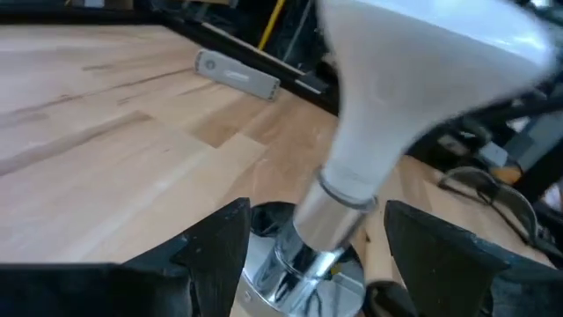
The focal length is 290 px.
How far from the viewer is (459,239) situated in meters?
0.070

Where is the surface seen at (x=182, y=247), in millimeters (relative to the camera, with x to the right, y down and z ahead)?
(-24, 20, 67)

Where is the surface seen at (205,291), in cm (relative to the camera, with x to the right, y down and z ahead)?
(-1.8, 3.0, 6.6)

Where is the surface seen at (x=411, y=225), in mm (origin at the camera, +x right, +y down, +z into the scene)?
(37, 19, 82)

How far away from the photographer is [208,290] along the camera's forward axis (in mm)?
68

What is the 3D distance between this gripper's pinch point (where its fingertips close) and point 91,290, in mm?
81

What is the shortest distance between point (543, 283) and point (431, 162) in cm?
52.0

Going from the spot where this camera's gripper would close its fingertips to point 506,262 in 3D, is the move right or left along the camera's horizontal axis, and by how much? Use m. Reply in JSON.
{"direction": "right", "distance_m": 0.036}

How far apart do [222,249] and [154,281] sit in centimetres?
3.0

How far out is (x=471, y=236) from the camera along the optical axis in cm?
7.1

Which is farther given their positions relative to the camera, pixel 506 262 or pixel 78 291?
pixel 506 262

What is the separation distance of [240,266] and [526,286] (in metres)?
0.074

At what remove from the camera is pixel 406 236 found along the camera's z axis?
8.5cm

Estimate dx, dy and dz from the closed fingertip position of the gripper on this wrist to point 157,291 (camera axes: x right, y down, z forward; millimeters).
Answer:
(-31, 2, -63)

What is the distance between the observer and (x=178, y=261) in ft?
0.199

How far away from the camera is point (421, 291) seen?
7.8cm

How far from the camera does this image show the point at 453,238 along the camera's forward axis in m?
0.071

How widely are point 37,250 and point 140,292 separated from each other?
18.3 cm

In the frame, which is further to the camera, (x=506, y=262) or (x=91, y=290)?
(x=506, y=262)

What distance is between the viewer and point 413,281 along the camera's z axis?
0.082 m

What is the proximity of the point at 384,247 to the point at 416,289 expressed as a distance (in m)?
0.239

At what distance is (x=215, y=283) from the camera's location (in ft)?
0.240
